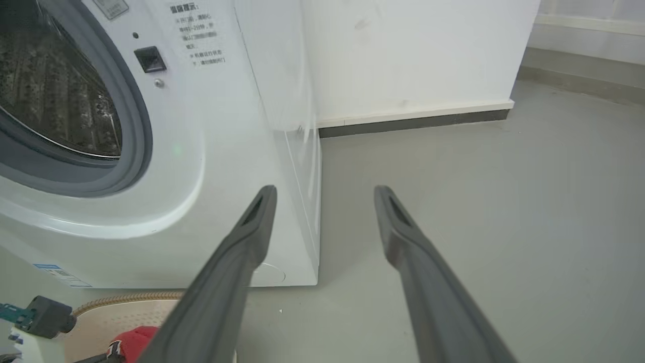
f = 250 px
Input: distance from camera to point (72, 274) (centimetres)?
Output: 52.1 centimetres
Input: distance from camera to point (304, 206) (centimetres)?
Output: 42.5 centimetres
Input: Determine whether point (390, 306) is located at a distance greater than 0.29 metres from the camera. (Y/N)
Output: Y
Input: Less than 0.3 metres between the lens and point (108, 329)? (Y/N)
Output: N
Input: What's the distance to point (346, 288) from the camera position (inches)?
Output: 20.9 inches
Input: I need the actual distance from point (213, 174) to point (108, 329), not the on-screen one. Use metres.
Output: 0.410 metres
